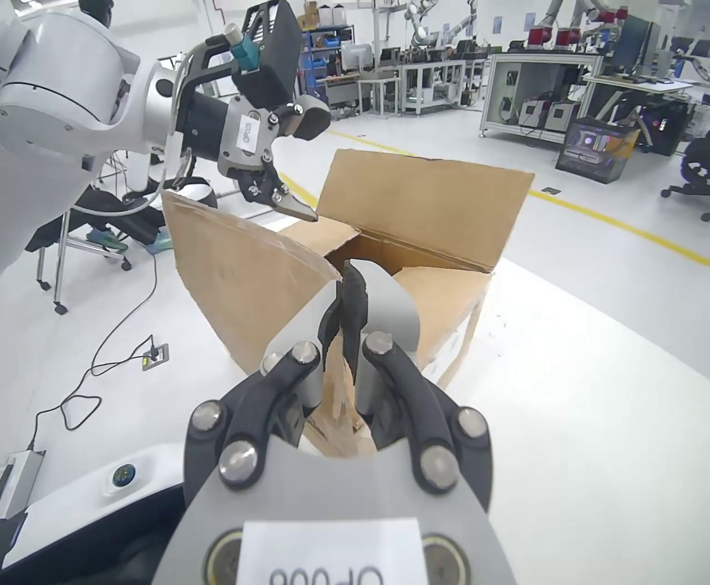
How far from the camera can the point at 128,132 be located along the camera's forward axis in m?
0.211

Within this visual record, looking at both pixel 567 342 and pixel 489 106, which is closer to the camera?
pixel 567 342

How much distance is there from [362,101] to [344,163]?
560.0cm

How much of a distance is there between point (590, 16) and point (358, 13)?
4.162 metres

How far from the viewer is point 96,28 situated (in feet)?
0.617

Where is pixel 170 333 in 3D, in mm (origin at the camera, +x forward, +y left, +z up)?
(1335, 900, -268)

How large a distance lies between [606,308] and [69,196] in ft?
5.836

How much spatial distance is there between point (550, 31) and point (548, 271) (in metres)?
3.273

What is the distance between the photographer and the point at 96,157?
23.8 cm

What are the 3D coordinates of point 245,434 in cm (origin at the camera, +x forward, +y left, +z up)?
(6.0, 2.3, -3.5)

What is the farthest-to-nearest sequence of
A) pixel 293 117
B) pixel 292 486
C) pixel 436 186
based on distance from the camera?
pixel 436 186 → pixel 293 117 → pixel 292 486

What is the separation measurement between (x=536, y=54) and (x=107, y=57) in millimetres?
3875

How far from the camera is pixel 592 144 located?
2.122 metres

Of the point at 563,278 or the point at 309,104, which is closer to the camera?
the point at 309,104

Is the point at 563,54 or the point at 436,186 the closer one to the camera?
the point at 436,186

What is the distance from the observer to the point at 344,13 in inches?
192.01

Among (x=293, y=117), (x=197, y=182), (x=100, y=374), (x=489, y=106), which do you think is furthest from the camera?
(x=489, y=106)

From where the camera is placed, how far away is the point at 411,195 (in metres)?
0.366

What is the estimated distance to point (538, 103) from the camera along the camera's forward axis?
2.692 metres

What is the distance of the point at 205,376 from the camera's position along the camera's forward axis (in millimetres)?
1122

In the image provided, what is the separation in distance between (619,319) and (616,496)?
4.209ft

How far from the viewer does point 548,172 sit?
7.647 ft

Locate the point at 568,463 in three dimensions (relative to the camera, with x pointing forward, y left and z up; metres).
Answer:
(0.284, -0.259, -0.212)
